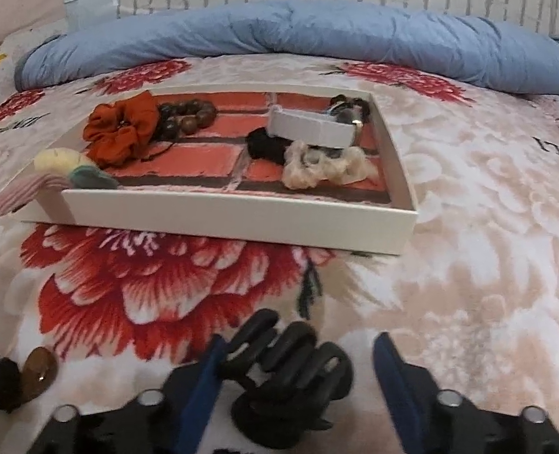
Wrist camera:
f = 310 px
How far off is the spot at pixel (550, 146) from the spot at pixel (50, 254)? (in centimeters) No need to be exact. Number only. 64
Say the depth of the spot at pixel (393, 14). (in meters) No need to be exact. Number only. 0.62
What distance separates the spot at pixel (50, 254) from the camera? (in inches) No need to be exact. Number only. 7
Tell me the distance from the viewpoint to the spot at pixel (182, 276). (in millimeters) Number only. 172
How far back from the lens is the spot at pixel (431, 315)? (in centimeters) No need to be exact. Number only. 15
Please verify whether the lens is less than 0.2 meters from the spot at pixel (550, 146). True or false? False.
